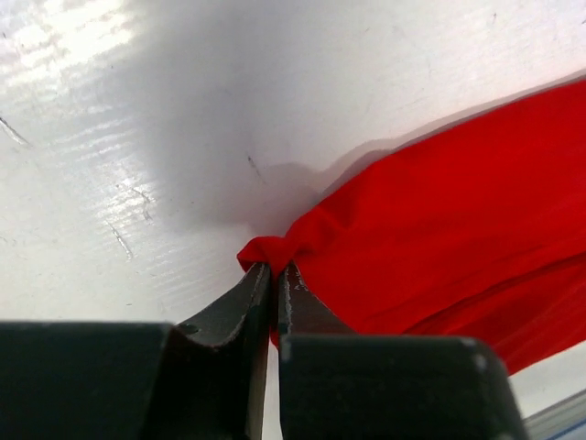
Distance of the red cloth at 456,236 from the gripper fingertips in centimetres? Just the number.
10.4
